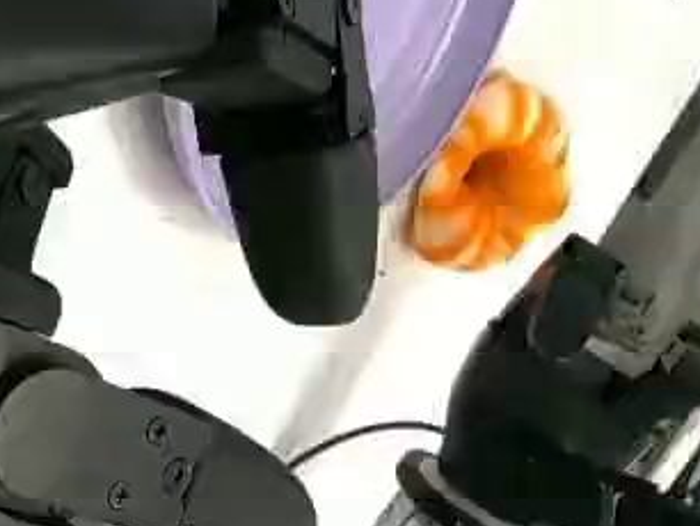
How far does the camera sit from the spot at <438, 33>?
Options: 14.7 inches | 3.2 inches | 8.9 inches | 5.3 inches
14.7 inches
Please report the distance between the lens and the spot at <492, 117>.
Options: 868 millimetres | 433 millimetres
433 millimetres
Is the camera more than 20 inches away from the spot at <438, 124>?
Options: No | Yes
No
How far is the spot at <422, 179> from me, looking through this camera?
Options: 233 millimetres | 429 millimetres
429 millimetres
